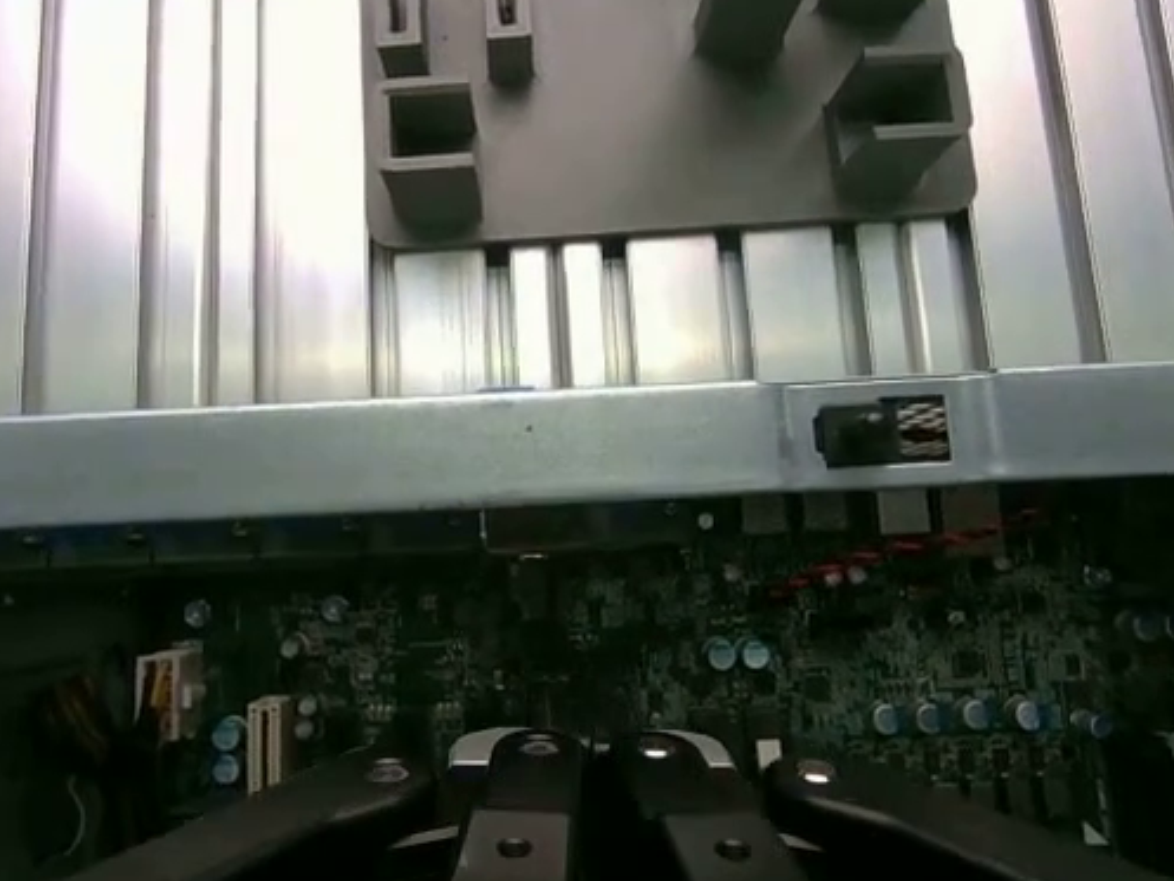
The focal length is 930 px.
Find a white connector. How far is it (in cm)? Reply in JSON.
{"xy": [171, 679], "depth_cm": 25.6}
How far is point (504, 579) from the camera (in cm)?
28.3
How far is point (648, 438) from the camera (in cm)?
13.8
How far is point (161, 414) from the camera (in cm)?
13.9
